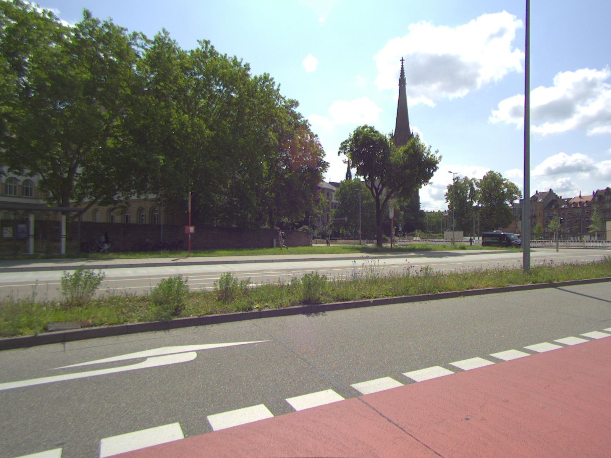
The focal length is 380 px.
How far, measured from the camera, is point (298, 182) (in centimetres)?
4581

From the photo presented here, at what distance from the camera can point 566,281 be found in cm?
1088

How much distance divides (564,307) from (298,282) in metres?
5.29

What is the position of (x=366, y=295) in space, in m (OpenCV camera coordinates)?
(1.26, 1.34, 7.77)

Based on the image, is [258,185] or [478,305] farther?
[258,185]

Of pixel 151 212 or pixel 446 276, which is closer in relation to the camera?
pixel 446 276

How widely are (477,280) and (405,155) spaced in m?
24.1

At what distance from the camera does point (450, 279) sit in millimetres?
9341

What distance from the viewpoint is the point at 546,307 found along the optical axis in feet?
23.9

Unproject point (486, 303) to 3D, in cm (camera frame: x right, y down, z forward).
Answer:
(371, 147, 759)

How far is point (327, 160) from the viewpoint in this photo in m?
46.9

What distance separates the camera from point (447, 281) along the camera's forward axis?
9.09m

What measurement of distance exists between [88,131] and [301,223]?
4212cm

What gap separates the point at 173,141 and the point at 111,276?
66.2ft

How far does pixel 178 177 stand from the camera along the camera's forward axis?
93.1 ft

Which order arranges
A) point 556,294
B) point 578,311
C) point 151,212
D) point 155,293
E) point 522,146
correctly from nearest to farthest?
point 155,293, point 578,311, point 556,294, point 522,146, point 151,212

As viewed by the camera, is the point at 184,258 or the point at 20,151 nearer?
the point at 184,258

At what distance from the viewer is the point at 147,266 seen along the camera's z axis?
55.8ft

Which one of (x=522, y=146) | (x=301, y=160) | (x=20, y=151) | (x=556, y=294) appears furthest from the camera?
(x=301, y=160)

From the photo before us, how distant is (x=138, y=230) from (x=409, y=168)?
24263mm

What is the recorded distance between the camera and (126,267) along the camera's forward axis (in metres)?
16.5

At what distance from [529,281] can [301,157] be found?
37373 mm

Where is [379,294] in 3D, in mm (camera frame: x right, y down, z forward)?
(1554, 1313, 7785)
